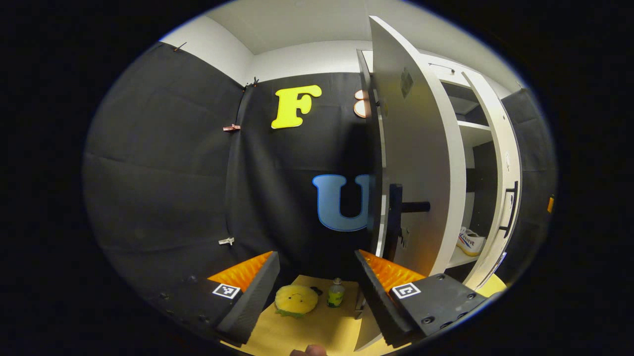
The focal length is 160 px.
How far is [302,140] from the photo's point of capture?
2.602 feet

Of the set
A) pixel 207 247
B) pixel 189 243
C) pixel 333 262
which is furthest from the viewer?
pixel 333 262

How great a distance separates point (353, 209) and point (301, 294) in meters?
0.506

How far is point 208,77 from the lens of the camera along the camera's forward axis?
0.537 metres

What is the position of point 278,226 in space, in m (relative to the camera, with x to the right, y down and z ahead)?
(-0.205, 0.284, 0.798)

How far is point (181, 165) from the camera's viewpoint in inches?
19.59

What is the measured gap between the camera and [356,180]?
0.741 meters

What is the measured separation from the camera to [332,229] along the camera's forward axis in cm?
75.9

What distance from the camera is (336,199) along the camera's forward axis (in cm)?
75.9

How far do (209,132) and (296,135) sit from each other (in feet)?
1.539

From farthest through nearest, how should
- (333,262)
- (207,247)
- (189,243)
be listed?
(333,262) → (207,247) → (189,243)

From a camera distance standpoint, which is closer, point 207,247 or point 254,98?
point 207,247

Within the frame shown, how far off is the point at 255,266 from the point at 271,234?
0.763 metres

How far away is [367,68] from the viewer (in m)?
0.323

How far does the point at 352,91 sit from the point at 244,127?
67.4 cm

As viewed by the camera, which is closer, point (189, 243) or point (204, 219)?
point (189, 243)

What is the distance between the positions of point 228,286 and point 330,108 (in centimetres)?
87.9

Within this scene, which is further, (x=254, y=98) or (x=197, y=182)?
(x=254, y=98)

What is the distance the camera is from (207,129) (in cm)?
63.1

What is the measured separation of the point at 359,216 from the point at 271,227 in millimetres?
468

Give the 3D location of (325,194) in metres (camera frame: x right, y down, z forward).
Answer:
(0.043, 0.083, 0.770)

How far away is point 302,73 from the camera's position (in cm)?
81.2

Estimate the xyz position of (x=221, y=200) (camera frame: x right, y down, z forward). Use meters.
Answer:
(-0.501, 0.126, 0.726)
